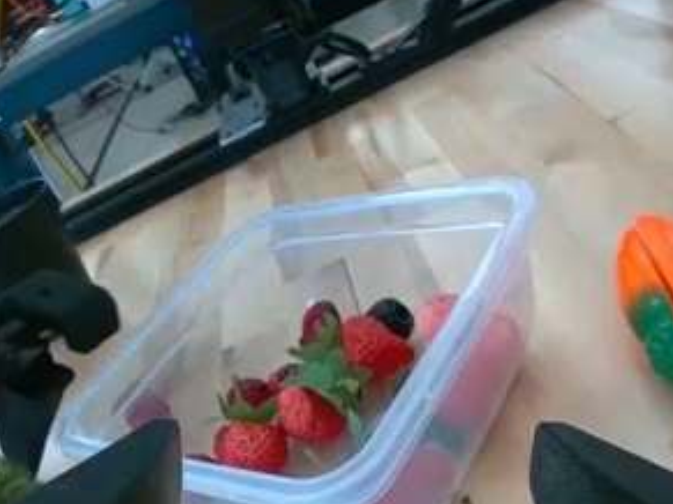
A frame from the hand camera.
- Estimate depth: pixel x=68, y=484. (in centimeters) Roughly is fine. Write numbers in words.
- eight centimetres
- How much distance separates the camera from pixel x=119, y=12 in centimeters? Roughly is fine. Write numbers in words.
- ninety-eight centimetres
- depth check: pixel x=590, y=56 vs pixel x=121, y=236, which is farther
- pixel x=121, y=236
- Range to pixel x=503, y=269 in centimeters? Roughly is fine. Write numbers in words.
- twenty-seven centimetres
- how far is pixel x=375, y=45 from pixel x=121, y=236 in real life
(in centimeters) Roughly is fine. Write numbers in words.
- thirty-one centimetres
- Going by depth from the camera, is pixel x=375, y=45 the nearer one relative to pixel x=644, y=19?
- no
